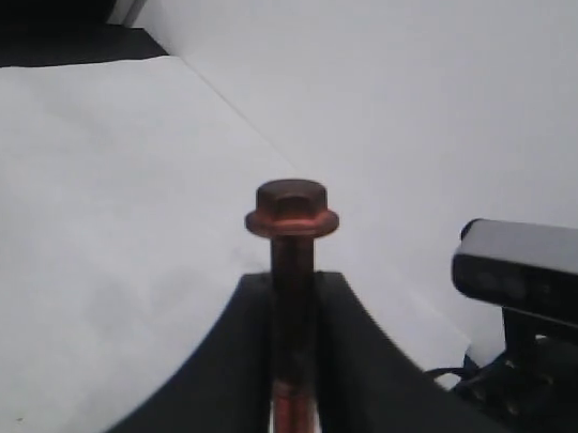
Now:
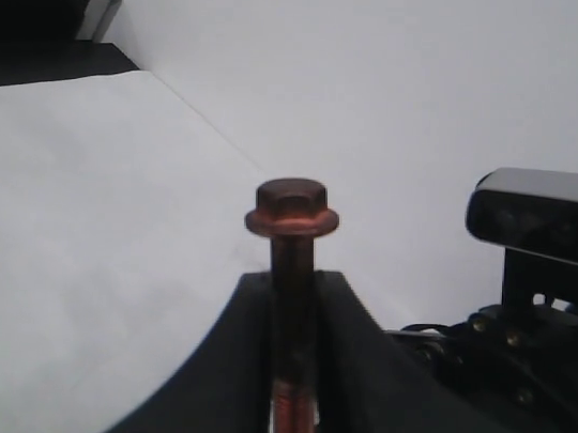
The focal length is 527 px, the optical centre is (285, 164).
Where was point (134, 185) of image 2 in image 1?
[159, 169]
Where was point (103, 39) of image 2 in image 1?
[134, 23]
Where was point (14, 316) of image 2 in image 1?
[38, 292]
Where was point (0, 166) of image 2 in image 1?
[30, 145]
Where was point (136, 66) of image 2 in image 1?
[165, 52]
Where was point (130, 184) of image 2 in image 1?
[155, 168]
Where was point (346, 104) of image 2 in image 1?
[373, 96]
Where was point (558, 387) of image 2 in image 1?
moved
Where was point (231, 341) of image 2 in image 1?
on the gripper
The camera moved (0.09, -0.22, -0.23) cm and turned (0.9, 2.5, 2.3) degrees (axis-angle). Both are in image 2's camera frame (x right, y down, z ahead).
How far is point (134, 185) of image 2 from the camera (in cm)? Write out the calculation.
Same point in image 1: (159, 169)
Lens distortion: small
Corrected for the turn = (159, 169) rotated by (-0.9, -2.5, -2.3) degrees = (135, 183)
Parallax in y = 183 − 185 = -2 px, too small to triangulate
Estimated depth ≈ 53.5 cm
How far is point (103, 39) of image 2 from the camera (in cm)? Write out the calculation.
Same point in image 1: (134, 23)
Lens distortion: small
Corrected for the turn = (134, 23) rotated by (-0.9, -2.5, -2.3) degrees = (104, 37)
Parallax in y = 37 − 39 = -2 px, too small to triangulate
Estimated depth ≈ 72.1 cm
